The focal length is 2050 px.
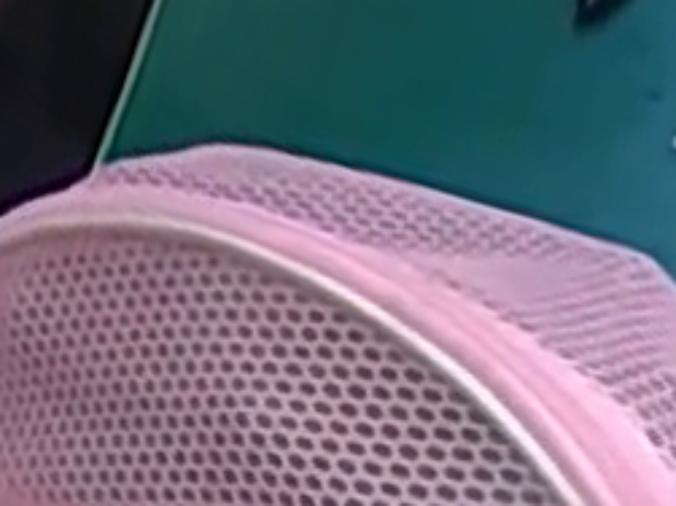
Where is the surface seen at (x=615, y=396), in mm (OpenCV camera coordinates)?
(48, 25, 356)

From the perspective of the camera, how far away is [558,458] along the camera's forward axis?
34.5 centimetres

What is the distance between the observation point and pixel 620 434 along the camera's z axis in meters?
0.351

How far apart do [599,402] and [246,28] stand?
13.92 inches

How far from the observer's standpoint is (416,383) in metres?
0.360

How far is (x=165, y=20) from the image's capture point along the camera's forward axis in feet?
2.320

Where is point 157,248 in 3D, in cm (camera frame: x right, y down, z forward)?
(-3.5, -0.1, 40.6)

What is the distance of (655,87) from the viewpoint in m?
0.557

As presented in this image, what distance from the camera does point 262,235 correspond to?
387mm

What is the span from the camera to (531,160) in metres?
0.559

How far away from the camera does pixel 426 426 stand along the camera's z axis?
14.22 inches

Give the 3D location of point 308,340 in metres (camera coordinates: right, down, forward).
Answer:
(-0.005, 0.016, 0.380)

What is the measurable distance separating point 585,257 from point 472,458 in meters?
0.071

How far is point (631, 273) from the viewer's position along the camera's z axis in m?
0.404
